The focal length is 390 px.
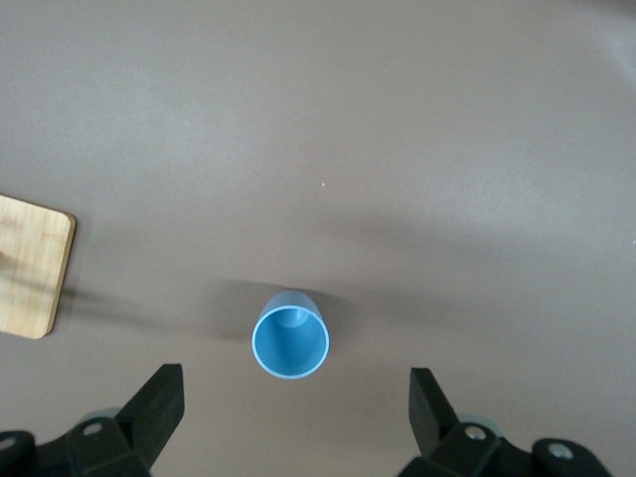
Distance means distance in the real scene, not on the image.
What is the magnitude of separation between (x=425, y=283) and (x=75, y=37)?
50.6 cm

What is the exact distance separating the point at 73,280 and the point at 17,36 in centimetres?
27.9

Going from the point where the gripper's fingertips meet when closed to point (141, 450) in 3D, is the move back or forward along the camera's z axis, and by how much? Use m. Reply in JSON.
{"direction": "back", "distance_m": 0.045}

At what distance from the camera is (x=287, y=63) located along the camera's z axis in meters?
0.45

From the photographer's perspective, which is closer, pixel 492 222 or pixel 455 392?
pixel 492 222

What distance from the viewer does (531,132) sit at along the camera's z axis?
1.596ft

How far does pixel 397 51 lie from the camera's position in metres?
0.46

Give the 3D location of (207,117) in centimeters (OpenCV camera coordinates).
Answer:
(-13.4, -14.7, 45.1)

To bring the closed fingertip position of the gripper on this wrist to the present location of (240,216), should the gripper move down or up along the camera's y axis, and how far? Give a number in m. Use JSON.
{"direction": "up", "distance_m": 0.095}

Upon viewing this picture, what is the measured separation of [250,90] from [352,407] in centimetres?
42.9

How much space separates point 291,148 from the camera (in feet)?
1.52

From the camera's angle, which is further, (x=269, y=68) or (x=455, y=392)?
(x=455, y=392)

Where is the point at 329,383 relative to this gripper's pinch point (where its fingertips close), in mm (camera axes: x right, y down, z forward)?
(21, 126, 351)

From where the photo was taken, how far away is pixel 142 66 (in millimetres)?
436

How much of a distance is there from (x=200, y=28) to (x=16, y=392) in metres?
0.50

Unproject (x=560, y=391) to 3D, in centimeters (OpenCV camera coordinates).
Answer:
(34.4, 21.3, 54.8)

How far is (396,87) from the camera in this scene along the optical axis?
464 millimetres

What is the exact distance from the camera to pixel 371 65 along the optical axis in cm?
45.7

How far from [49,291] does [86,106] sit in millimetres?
223

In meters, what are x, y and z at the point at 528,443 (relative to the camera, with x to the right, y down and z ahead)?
(0.301, 0.292, 0.555)

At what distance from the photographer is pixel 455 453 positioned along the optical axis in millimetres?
98

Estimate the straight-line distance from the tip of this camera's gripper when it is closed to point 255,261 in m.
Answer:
0.33

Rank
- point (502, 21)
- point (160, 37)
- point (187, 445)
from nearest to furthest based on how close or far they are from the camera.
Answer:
1. point (160, 37)
2. point (502, 21)
3. point (187, 445)

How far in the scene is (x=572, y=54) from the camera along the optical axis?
47.6cm

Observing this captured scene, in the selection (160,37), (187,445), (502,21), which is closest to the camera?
(160,37)

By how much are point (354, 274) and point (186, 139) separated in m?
0.26

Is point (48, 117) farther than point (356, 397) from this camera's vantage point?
No
